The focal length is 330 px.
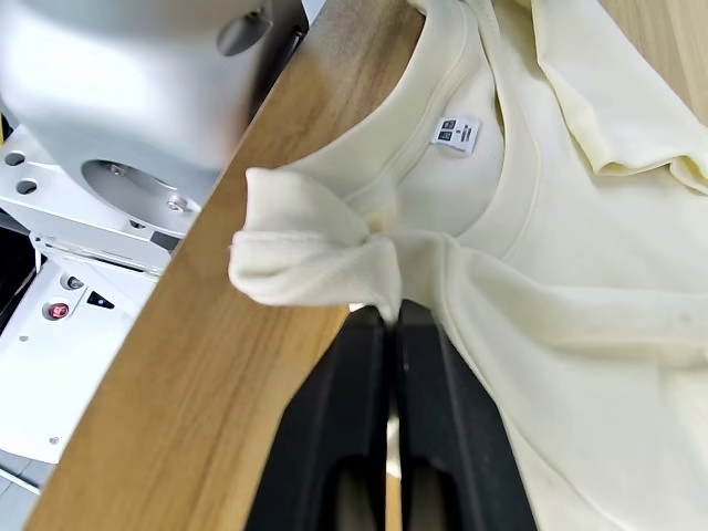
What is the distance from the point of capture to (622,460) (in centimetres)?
11.3

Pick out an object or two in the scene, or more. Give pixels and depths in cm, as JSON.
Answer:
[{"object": "t-shirt", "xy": [575, 278], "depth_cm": 14.3}]

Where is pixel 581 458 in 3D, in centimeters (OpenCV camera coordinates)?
(7.3, 5.8, 11.1)

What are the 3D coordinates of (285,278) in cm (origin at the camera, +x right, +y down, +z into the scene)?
(-1.9, -0.1, 8.7)

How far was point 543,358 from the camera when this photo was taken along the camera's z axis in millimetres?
119

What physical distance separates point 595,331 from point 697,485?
0.204 feet

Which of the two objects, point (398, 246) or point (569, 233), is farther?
point (569, 233)

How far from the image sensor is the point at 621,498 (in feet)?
0.357

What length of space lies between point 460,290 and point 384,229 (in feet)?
0.113

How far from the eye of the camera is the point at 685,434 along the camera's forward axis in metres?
0.120

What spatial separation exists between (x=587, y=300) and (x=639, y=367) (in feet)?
0.105

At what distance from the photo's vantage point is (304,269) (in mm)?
88

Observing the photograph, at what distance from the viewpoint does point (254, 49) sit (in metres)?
0.138

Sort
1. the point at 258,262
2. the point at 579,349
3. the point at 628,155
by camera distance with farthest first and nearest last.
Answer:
the point at 628,155 → the point at 579,349 → the point at 258,262

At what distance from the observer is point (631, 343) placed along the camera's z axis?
4.99 inches

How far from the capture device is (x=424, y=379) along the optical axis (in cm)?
6.4

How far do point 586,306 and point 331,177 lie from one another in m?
0.106

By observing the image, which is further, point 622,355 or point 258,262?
point 622,355
